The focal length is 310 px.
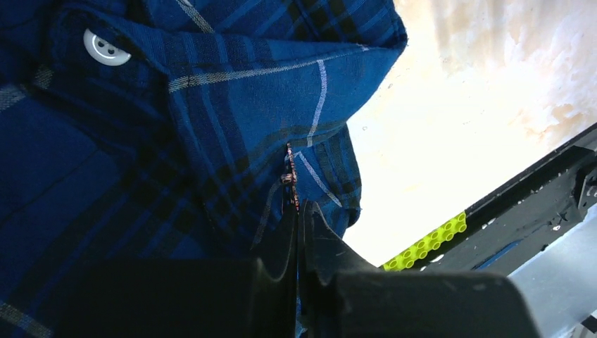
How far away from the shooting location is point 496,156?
0.26 metres

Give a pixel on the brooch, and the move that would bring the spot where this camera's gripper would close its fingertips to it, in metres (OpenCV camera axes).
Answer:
(290, 184), offset (-0.006, -0.012, -0.010)

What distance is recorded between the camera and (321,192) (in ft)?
0.56

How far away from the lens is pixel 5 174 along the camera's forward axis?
10.8 centimetres

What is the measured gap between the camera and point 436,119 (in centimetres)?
20.9

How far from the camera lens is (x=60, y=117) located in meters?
0.11

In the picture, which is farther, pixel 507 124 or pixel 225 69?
pixel 507 124

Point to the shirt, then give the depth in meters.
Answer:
[212,105], 0.103 meters

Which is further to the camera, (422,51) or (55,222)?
(422,51)

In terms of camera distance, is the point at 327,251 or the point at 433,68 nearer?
the point at 327,251

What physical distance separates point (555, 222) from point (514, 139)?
6.83 inches

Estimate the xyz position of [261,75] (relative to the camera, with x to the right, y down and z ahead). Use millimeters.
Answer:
(-15, -34, 109)

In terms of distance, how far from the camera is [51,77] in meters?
0.10

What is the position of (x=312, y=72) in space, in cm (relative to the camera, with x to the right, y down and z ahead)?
(0.3, -3.8, 12.2)

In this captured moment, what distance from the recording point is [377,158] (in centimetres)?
20.4

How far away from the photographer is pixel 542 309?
0.49 metres

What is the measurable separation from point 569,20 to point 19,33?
0.31 metres

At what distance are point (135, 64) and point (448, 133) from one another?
0.666 feet

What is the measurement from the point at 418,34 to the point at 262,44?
10.7cm
